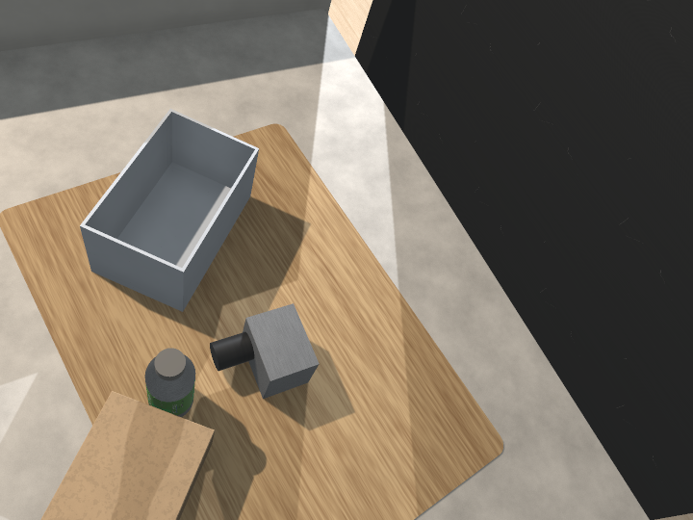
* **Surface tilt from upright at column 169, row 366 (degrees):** 90°
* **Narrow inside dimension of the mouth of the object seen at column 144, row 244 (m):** 0.118m
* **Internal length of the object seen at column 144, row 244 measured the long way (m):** 0.197m
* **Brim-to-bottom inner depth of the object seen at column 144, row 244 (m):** 0.104m
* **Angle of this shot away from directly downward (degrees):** 33°
